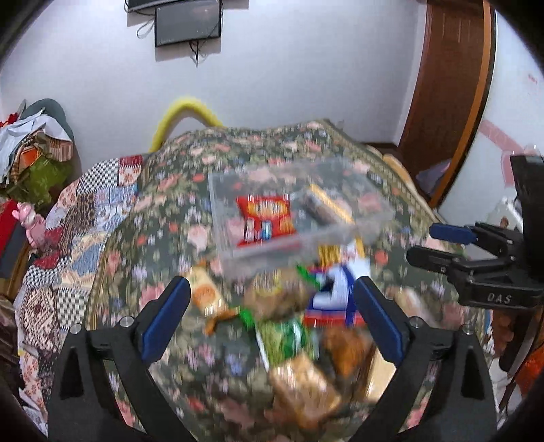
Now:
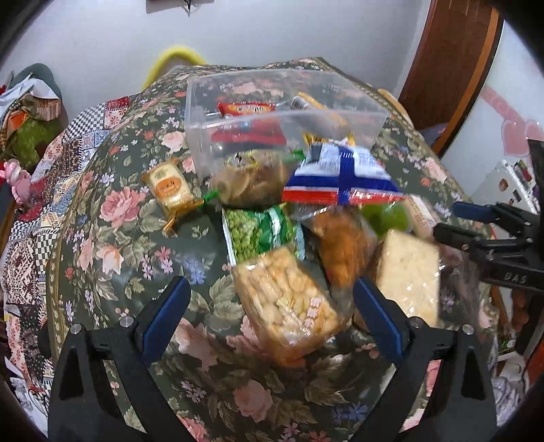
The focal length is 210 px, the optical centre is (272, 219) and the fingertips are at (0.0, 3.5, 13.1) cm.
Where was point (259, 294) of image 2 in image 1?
[288, 388]
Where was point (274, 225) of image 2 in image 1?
[296, 335]
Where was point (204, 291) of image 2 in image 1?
[243, 379]
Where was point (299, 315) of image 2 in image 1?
[315, 399]
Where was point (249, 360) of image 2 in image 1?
[278, 424]
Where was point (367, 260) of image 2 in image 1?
[363, 357]
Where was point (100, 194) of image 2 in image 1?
[135, 287]
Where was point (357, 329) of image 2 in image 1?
[355, 400]
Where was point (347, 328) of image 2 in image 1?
[348, 402]
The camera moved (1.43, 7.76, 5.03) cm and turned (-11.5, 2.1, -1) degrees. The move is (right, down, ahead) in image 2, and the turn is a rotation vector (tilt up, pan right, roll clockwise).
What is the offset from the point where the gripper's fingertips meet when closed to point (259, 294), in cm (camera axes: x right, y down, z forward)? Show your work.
Match in image 1: (288, 388)
Lens distortion: too large to triangulate
Estimated depth ≈ 12.4 cm
Right of the camera ≈ -0.8 cm
Down from the camera ≈ 4.6 cm
Offset = (right, down, depth) − fingertips = (-0.8, 4.6, 12.4) − (0.0, 3.5, 13.1) = (-0.8, 1.1, -0.7) cm
Is that point where the fingertips would close? yes
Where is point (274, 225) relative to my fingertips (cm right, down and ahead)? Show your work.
Match in image 1: (296, 335)
Lens distortion: too large to triangulate
Estimated depth ≈ 16.9 cm
Right of the camera = (x − centre x) × depth / focal length = (274 − 272) × 16.9 / 210 = 0.2 cm
Down from the camera = (y − centre y) × depth / focal length = (225 − 219) × 16.9 / 210 = 0.5 cm
Offset = (right, down, depth) − fingertips = (0.2, 0.5, 16.9) − (0.0, 3.5, 13.1) = (0.2, -3.0, 3.8) cm
Is that point where the fingertips would close? no
